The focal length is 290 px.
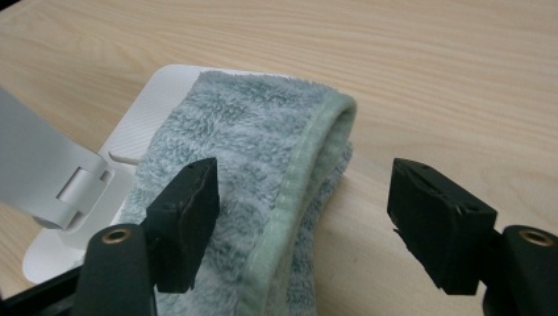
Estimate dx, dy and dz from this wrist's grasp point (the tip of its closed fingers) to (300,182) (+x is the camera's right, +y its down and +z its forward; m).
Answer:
(0.000, 0.003, 0.002)

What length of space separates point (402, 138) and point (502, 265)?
0.13m

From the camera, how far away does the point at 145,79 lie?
0.837ft

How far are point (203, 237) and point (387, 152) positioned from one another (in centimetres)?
13.6

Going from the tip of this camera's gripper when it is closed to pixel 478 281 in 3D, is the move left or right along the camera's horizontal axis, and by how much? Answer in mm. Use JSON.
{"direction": "right", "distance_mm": 40}

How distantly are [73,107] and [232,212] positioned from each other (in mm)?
229

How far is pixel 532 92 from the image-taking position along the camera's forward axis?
0.19 m

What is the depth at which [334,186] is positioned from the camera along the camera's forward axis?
0.17 meters

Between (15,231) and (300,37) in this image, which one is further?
(300,37)

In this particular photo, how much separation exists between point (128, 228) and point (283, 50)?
22.1 centimetres

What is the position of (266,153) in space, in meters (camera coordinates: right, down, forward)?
(-0.005, -0.002, 0.124)

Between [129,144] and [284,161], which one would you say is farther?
[129,144]

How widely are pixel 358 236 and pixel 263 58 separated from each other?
6.72 inches

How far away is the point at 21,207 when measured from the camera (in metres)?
0.13

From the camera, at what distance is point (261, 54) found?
0.25 m

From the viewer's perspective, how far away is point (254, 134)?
5.12 inches

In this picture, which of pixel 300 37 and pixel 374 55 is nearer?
pixel 374 55

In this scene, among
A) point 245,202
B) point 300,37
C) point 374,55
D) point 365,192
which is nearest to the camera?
point 245,202

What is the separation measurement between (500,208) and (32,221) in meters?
0.28

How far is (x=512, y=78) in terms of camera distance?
201 millimetres

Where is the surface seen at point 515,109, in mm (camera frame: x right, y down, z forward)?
(155, -31, 186)

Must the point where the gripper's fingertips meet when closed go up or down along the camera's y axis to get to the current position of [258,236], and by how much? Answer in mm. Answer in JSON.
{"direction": "down", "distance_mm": 23}

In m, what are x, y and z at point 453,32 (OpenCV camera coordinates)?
(0.147, -0.106, 0.239)

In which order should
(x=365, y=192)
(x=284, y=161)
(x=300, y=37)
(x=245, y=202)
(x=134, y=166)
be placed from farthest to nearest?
(x=300, y=37) → (x=134, y=166) → (x=365, y=192) → (x=284, y=161) → (x=245, y=202)

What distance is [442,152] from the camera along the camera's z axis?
0.574 feet

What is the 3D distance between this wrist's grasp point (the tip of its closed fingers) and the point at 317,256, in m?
0.06

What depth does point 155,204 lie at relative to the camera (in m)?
0.07
